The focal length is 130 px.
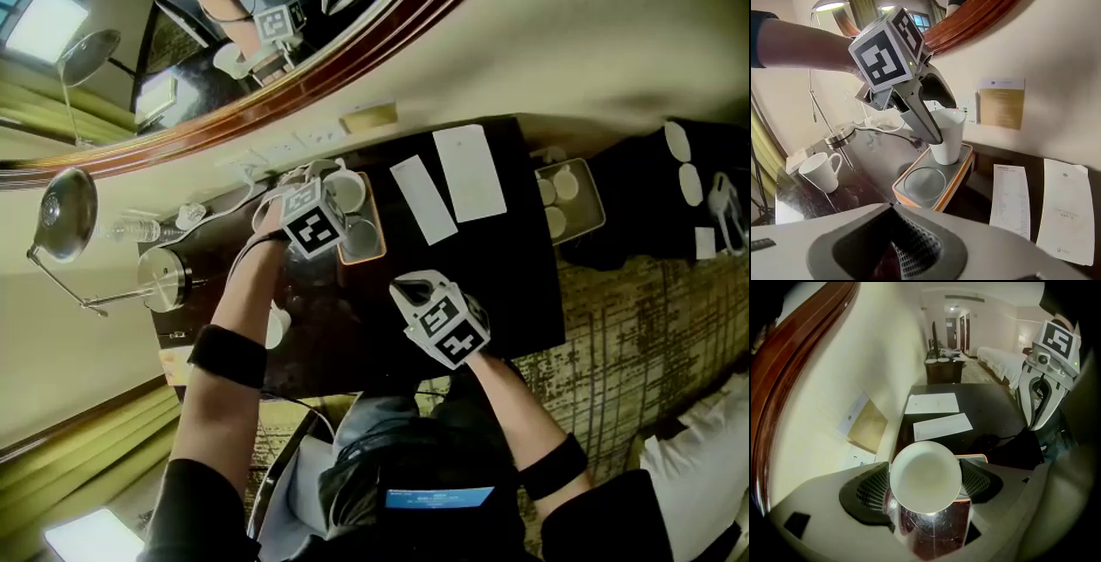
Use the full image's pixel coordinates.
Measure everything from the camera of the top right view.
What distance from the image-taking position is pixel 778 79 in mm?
583

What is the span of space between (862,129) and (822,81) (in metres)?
0.743

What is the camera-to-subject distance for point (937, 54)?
0.972 feet

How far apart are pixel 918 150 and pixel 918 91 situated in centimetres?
24.0

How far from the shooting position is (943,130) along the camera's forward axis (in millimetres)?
218

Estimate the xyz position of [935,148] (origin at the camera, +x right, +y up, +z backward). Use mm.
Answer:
(19, -17, -257)

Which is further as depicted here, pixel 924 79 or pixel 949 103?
pixel 949 103

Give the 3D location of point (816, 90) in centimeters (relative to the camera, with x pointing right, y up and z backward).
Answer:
(-98.2, 46.7, -88.0)

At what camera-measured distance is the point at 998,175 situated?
275 millimetres

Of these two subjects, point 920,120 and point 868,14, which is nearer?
point 920,120

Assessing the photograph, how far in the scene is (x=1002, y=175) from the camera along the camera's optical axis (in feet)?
0.898

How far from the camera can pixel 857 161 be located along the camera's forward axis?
0.390 meters

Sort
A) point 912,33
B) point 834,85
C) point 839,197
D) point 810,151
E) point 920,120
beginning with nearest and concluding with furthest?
point 912,33 < point 920,120 < point 839,197 < point 810,151 < point 834,85

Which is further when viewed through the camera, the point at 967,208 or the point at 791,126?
the point at 791,126

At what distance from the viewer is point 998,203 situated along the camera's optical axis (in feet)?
0.736

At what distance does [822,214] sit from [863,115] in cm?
57.4

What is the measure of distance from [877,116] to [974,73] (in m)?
0.497

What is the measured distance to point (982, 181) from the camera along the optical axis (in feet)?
0.891

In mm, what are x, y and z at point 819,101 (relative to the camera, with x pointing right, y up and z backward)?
(-970, 365, -929)

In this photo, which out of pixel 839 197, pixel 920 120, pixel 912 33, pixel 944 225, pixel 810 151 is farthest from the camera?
pixel 810 151

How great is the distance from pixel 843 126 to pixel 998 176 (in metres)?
0.688

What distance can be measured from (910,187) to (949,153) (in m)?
0.099

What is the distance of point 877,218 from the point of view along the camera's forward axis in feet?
0.267
